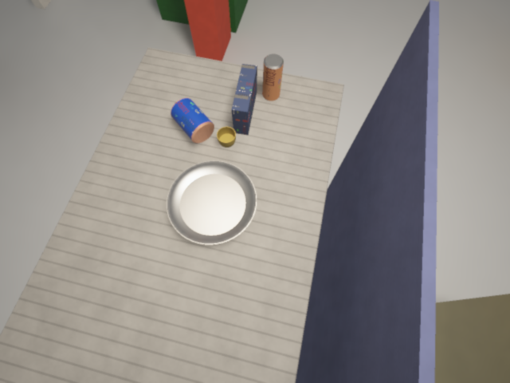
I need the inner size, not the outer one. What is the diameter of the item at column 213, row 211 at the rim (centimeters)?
About 22.1 centimetres
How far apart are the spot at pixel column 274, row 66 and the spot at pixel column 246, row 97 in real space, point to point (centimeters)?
About 11.0 centimetres
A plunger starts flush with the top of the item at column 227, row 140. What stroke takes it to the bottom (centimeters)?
About 2.8 centimetres
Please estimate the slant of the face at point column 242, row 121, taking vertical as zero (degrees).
About 0 degrees
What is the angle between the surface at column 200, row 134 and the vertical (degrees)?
About 1 degree
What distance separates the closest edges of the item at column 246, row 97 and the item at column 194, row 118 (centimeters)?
About 5.1 centimetres
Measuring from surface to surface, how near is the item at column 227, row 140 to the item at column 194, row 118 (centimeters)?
About 1.3 centimetres
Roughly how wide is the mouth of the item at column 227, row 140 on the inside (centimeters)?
About 4.9 centimetres
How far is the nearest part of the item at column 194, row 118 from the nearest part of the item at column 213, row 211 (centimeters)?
About 6.5 centimetres
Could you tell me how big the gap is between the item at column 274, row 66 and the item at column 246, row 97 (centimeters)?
About 1.7 centimetres
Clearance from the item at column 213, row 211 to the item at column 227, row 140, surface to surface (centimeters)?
About 5.5 centimetres
